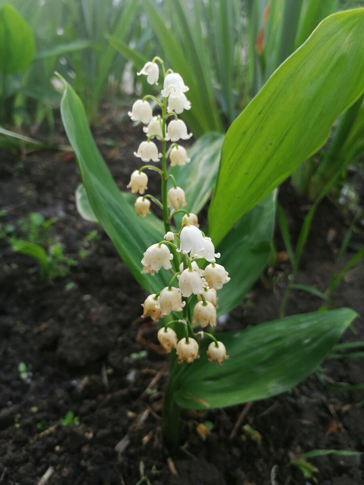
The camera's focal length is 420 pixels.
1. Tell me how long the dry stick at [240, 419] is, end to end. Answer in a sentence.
At its longest, the dry stick at [240, 419] measures roughly 0.7 in.
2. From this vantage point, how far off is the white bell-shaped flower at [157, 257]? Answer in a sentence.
In camera coordinates, the white bell-shaped flower at [157, 257] has a depth of 4.7 in.
